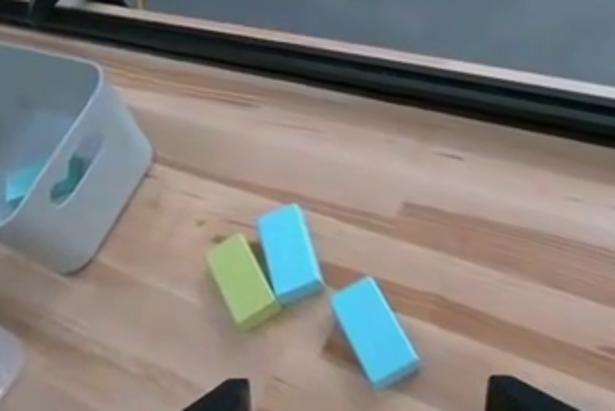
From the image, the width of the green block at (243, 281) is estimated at 1.2 inches.
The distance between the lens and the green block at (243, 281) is 15.5 inches.
